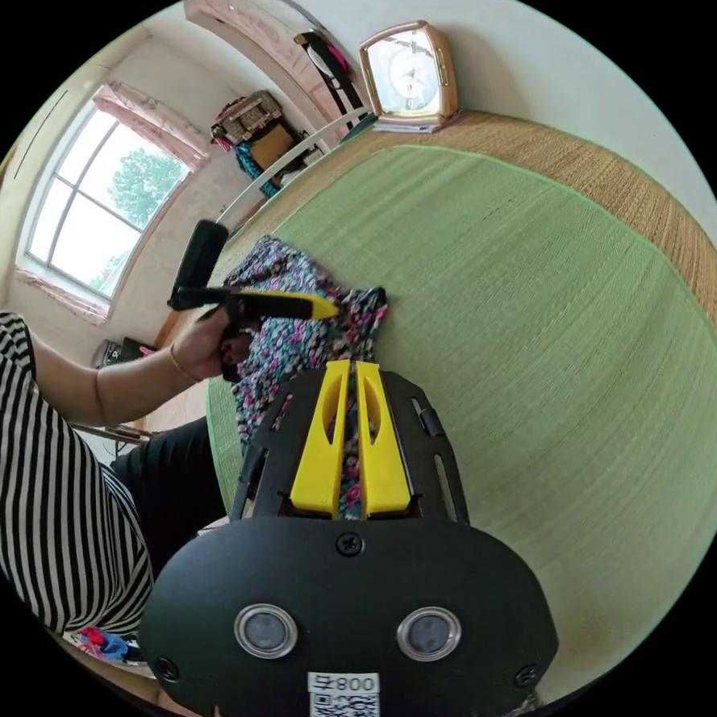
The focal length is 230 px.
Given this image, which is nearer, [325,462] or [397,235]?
[325,462]

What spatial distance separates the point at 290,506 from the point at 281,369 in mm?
321

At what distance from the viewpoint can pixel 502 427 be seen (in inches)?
7.82

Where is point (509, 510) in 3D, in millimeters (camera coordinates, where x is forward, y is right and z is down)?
(165, 152, 147)

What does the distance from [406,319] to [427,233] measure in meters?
0.159

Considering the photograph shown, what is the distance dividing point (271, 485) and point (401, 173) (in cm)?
59.4

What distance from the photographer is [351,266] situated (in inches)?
14.64

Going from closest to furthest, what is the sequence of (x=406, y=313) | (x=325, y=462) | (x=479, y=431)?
(x=325, y=462) < (x=479, y=431) < (x=406, y=313)

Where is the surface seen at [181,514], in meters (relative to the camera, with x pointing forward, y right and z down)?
(0.330, -0.390, 0.339)

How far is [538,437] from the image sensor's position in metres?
0.177

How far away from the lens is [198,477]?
1.209 feet

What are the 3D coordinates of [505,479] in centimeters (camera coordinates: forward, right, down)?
(17.9, 14.7, 11.7)

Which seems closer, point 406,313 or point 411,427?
point 411,427

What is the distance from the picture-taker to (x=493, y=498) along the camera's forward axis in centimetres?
17.7

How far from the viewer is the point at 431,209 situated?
337mm

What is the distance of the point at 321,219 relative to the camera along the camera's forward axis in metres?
0.483

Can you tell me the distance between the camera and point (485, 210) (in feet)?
0.940

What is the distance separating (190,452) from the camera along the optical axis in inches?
15.09

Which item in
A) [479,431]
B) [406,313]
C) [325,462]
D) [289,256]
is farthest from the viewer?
[289,256]

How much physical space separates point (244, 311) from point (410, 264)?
23.6cm

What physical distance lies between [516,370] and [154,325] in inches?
165.74

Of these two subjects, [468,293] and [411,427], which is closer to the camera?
[411,427]

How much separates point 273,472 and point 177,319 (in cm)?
391.2
